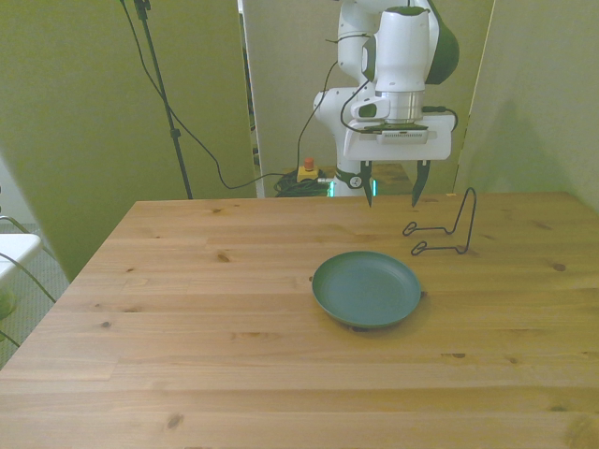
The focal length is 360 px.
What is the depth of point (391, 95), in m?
0.616
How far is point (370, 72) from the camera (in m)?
0.662
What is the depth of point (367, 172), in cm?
70.6
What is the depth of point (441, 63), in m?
0.667
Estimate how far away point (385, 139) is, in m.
0.670
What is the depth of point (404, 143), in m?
0.669
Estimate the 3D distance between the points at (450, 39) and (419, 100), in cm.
14.6
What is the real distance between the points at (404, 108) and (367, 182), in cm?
15.7
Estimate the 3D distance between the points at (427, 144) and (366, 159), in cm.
11.3
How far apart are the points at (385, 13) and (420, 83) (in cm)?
12.7
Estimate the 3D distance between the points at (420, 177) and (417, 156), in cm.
4.4
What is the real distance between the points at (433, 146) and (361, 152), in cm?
13.1
